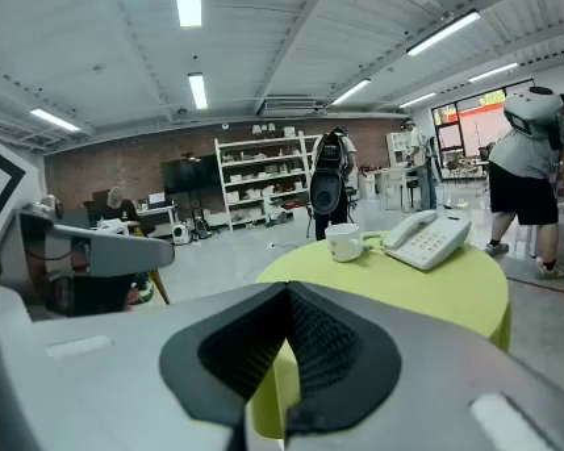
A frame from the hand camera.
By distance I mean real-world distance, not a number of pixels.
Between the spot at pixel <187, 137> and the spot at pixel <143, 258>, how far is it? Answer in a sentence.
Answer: It's about 4.68 m.
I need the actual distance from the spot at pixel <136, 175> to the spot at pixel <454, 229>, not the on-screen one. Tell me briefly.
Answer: Best guess: 5.07 m.
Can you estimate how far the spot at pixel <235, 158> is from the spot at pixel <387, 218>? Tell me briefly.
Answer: Looks like 3.17 m.
